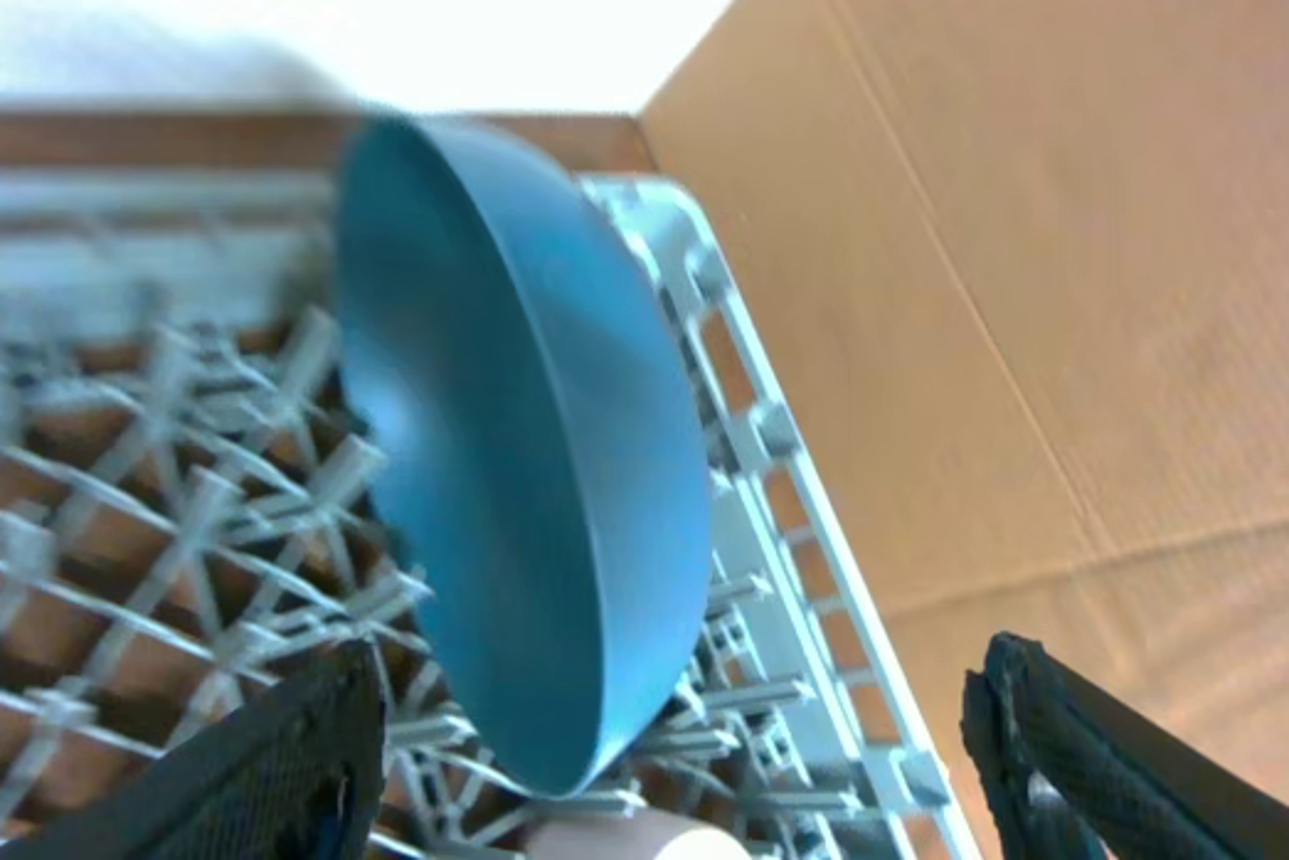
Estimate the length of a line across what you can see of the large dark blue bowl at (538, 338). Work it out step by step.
Actual size: about 15.9 cm
Edges: (455, 123), (607, 761)
Apparent size = sqrt((607 - 455)^2 + (761 - 123)^2) = 656 px
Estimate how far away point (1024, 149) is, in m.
0.402
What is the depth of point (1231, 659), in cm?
38.7
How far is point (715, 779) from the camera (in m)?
0.417
